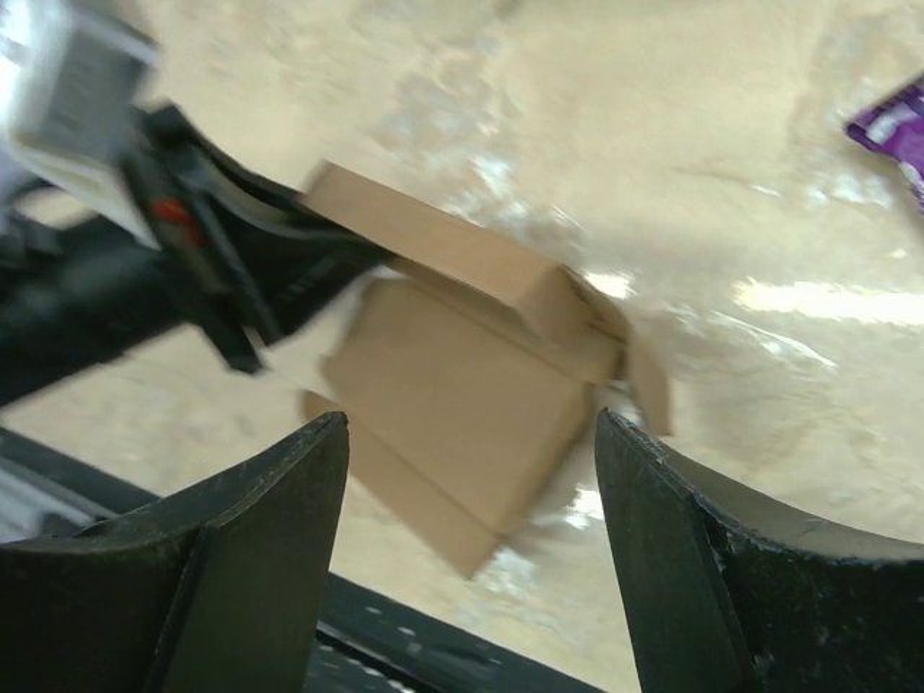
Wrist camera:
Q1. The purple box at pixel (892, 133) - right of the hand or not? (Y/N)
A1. Y.

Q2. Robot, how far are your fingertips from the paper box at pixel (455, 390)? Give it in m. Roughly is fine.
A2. Roughly 0.13 meters.

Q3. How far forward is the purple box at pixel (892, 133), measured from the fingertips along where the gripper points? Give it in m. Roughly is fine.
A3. Roughly 0.10 meters.

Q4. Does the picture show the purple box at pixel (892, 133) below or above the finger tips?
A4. Above.

